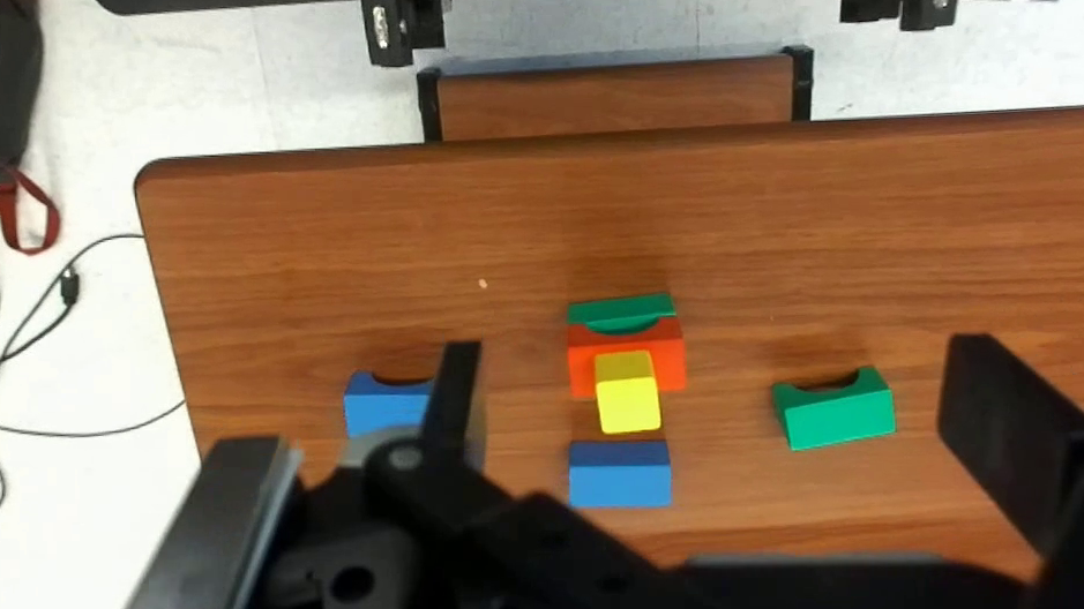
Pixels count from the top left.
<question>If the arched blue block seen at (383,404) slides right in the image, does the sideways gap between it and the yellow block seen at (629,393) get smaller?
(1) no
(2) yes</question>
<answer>(2) yes</answer>
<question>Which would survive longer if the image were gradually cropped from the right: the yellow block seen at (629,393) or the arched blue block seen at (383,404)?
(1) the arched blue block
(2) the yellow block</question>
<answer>(1) the arched blue block</answer>
